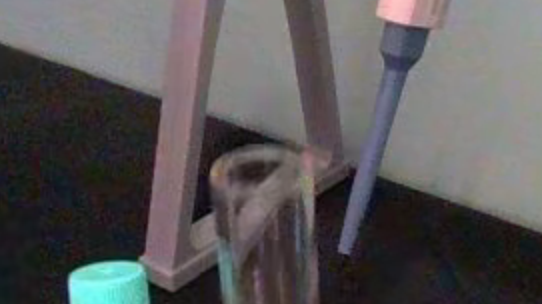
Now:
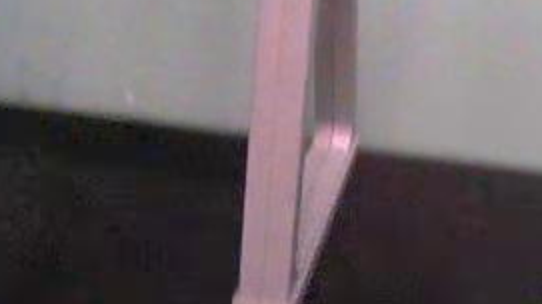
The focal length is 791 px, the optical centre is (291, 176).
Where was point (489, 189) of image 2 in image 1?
out of view
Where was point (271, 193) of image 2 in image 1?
out of view
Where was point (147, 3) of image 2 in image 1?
out of view
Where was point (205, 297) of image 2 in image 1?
out of view
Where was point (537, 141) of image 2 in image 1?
out of view
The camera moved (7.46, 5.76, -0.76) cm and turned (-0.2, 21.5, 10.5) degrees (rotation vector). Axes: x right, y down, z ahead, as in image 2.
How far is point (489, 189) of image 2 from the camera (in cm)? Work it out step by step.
Match in image 1: out of view, so can't triangulate
Depth by eye ≈ 43.2 cm
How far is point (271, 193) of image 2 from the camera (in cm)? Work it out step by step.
Match in image 1: out of view, so can't triangulate
Depth by eye ≈ 30.9 cm
